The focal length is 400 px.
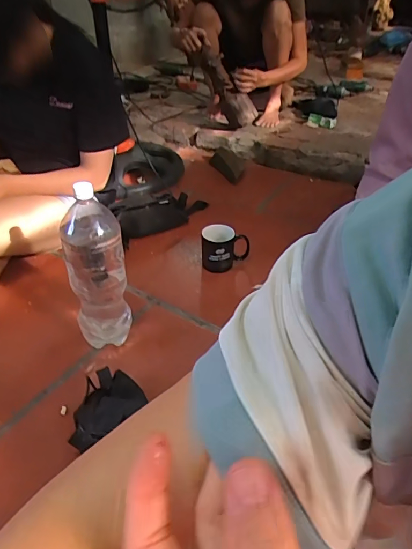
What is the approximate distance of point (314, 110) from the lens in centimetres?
170.1

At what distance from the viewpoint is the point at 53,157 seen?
109.4cm

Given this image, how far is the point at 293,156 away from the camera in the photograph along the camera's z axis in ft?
4.620

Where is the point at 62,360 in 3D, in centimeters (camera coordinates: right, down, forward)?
(-28.1, 16.8, 77.8)

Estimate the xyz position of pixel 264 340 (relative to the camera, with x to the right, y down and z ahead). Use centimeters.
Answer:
(2.6, 2.9, 17.7)

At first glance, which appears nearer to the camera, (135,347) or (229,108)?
(135,347)

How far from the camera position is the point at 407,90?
758 mm

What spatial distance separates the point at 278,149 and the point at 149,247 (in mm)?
675

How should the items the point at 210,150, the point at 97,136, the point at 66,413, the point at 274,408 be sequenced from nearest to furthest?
the point at 274,408, the point at 66,413, the point at 97,136, the point at 210,150

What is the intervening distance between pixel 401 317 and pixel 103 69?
106.0 centimetres

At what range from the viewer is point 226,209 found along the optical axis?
4.013 feet

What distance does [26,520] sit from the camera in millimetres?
194

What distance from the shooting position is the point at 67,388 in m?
0.704

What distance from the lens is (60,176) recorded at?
930 mm

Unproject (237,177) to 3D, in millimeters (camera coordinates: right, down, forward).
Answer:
(110, -335, 1375)

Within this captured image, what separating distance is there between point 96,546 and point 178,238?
935 millimetres

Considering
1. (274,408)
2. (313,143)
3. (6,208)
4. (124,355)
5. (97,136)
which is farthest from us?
(313,143)

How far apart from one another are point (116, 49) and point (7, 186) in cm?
197.1

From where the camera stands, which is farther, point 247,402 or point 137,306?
point 137,306

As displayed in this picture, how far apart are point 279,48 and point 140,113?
24.10 inches

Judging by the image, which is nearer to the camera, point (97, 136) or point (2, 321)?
point (2, 321)

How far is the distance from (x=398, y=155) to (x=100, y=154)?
675 millimetres

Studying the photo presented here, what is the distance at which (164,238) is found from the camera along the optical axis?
1087 mm
